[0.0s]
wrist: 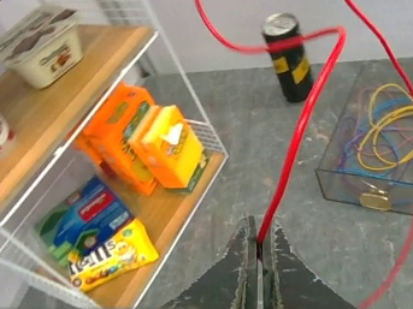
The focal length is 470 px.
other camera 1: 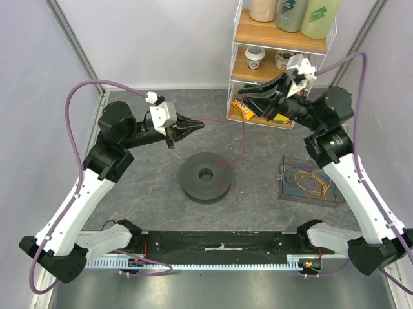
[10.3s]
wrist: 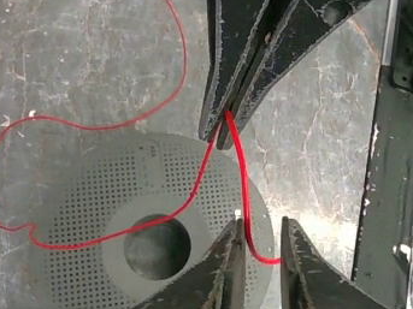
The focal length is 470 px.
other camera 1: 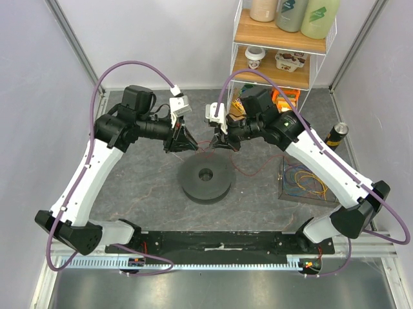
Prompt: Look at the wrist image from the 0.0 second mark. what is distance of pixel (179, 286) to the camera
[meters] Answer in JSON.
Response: {"answer_m": 0.639}

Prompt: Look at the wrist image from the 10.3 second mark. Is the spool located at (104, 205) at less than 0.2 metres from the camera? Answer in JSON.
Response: {"answer": false}

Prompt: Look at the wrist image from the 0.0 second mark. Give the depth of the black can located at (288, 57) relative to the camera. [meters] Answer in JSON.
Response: {"answer_m": 0.714}

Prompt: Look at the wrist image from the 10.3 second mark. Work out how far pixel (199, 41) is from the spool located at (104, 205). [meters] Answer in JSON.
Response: {"answer_m": 0.225}

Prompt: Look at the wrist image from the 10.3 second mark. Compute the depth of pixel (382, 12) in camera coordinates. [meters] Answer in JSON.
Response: {"answer_m": 0.575}

